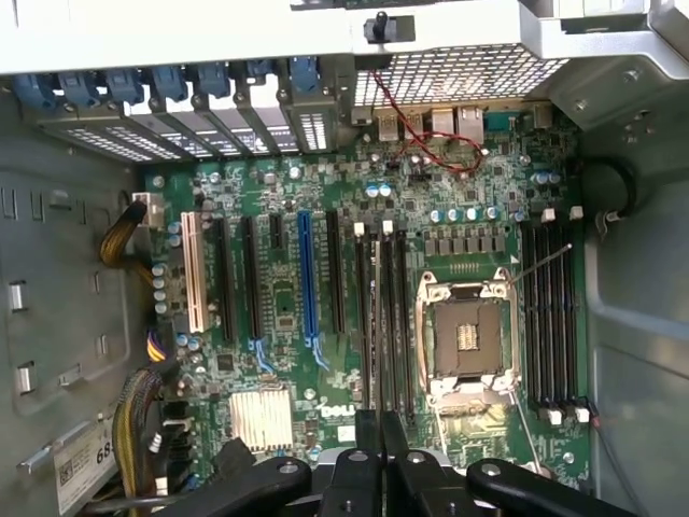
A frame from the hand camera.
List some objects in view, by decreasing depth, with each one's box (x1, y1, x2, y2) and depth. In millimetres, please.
- black RAM slot: [522, 226, 540, 406], 319 mm
- black RAM slot: [562, 228, 579, 401], 315 mm
- black RAM slot: [395, 230, 416, 427], 315 mm
- black RAM slot: [382, 236, 400, 411], 313 mm
- black RAM slot: [355, 238, 372, 409], 312 mm
- black RAM slot: [326, 210, 346, 334], 312 mm
- black RAM slot: [214, 219, 238, 343], 309 mm
- green computer motherboard: [146, 113, 590, 488], 307 mm
- blue expansion slot: [297, 211, 328, 369], 307 mm
- black RAM slot: [269, 213, 284, 250], 306 mm
- black RAM slot: [240, 216, 263, 340], 305 mm
- white PCI slot: [181, 212, 210, 333], 299 mm
- multicolored cable bundle: [147, 331, 167, 363], 280 mm
- blue plastic clip: [197, 62, 230, 98], 189 mm
- blue plastic clip: [106, 69, 144, 104], 189 mm
- blue plastic clip: [290, 57, 319, 94], 189 mm
- blue plastic clip: [58, 72, 100, 107], 189 mm
- blue plastic clip: [152, 66, 188, 101], 188 mm
- blue plastic clip: [13, 74, 57, 110], 186 mm

